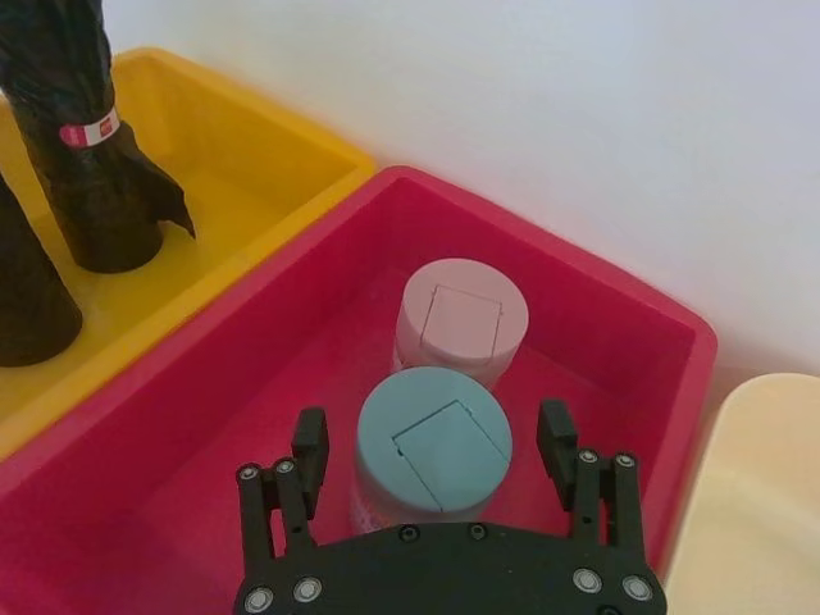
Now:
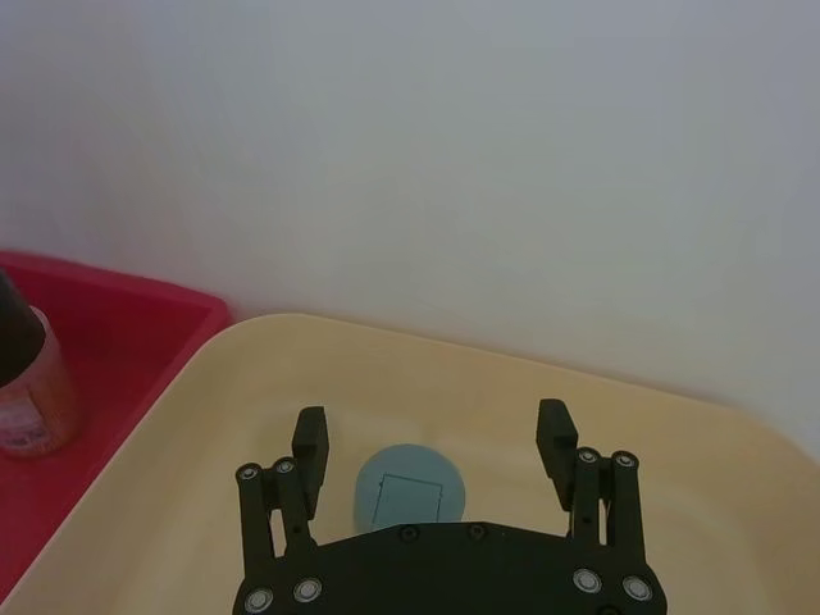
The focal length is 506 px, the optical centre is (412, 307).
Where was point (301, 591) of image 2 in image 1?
on the gripper
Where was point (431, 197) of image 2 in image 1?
out of view
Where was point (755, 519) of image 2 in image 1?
out of view
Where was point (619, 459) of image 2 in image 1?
on the gripper
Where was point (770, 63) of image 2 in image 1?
out of view
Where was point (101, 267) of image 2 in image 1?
[535, 227]
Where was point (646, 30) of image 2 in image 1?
out of view
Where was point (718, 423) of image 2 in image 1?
out of view
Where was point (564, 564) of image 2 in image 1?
on the gripper
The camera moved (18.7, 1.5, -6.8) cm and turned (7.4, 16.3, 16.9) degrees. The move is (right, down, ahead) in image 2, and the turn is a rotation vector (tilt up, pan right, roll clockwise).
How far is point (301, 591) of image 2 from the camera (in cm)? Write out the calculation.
In image 1: it moves with the camera, so can't triangulate
Estimated depth ≈ 9.8 cm
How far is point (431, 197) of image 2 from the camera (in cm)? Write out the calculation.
In image 1: out of view, so can't triangulate
Estimated depth ≈ 26.1 cm
